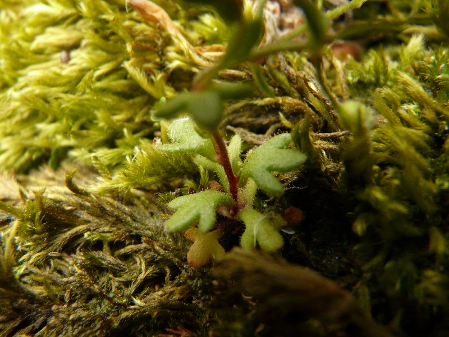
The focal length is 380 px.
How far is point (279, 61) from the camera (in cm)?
6.8
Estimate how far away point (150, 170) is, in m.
0.061
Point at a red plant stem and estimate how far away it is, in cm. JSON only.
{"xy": [227, 167], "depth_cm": 5.1}
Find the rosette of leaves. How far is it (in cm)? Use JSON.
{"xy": [225, 201], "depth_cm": 5.2}
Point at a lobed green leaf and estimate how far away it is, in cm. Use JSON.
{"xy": [196, 210], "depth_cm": 4.8}
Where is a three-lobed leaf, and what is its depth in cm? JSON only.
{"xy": [203, 104], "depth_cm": 3.9}
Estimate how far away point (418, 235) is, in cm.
4.4
